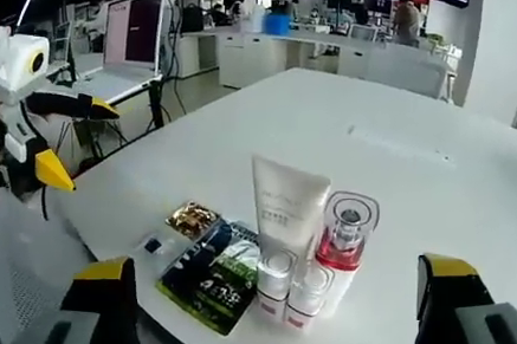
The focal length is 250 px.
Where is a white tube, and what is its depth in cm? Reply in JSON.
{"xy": [291, 196], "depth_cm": 17.4}
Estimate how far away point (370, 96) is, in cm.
89.4
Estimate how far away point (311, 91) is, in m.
0.896
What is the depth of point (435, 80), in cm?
99.6
